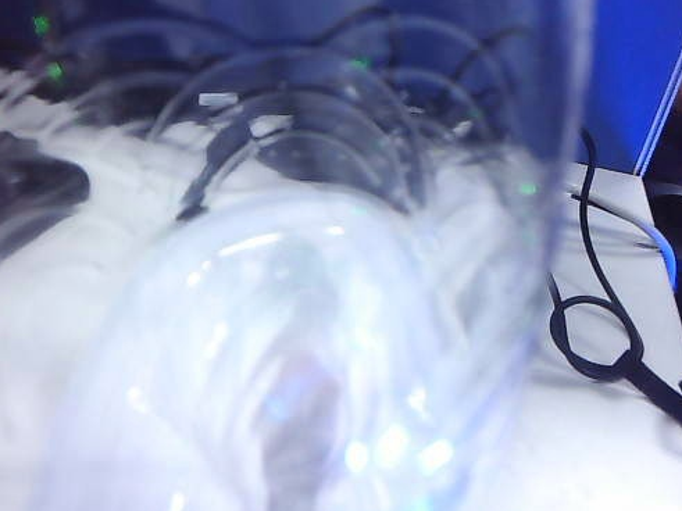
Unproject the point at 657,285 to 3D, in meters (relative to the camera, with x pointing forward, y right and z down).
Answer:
(0.318, 0.161, 0.015)

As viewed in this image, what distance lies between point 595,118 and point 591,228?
0.286ft

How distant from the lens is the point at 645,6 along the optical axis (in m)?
0.354

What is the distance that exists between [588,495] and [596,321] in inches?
3.76

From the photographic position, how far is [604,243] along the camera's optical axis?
1.134 feet

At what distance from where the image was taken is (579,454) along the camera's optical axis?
9.07 inches

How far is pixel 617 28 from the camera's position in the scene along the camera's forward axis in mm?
366

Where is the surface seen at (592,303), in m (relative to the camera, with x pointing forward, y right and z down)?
(0.297, 0.119, 0.023)

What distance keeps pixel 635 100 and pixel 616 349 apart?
0.185 meters

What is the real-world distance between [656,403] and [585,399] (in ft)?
0.094

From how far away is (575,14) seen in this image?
37.4 centimetres

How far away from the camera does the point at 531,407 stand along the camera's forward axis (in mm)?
246

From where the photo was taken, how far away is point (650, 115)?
386mm

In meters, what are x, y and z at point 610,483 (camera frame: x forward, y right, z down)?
(0.221, 0.094, 0.080)

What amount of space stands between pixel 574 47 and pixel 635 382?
0.724 feet

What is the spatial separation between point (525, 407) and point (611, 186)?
21.0cm

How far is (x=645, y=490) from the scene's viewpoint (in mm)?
221

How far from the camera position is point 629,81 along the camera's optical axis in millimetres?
380
